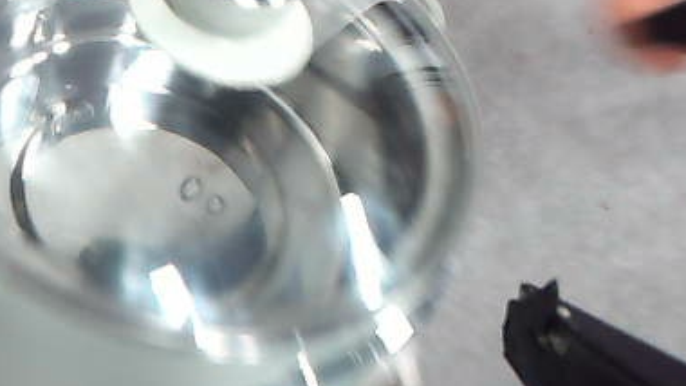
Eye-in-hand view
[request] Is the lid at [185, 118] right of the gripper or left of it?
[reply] left
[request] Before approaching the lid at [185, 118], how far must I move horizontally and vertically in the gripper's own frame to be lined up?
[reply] left by 2.8 cm and down by 6.6 cm
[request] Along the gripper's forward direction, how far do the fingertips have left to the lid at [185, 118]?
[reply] 30.5 cm
